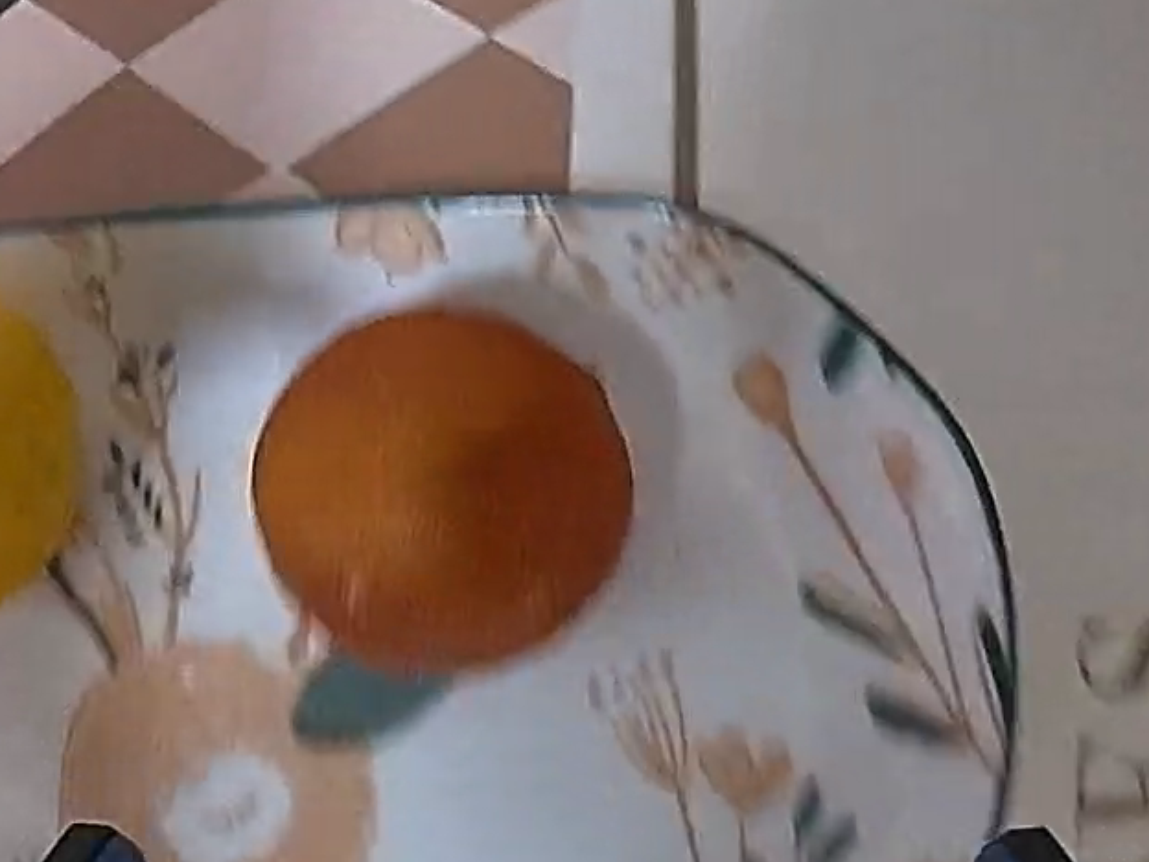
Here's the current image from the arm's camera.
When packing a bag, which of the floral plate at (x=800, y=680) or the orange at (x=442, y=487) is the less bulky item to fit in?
the orange
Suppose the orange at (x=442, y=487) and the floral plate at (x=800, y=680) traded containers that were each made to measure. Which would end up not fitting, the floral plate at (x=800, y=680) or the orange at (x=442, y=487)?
the floral plate
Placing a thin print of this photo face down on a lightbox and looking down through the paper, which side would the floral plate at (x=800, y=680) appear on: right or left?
left
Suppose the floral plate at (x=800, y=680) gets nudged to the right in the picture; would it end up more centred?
no
